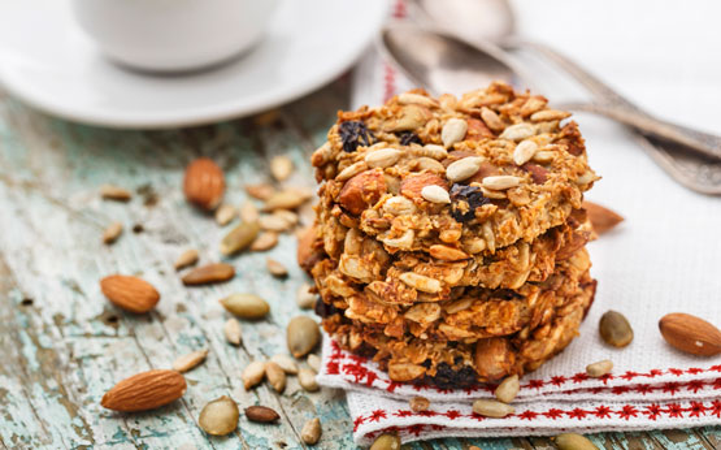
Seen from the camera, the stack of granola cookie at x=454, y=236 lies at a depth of 12 inches.
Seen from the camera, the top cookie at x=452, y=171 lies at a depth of 12 inches.
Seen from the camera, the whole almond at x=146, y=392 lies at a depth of 13 inches.
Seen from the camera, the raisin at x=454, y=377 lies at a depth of 13 inches.
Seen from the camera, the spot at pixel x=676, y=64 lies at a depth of 17 inches.
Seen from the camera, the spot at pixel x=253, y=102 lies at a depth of 16 inches.
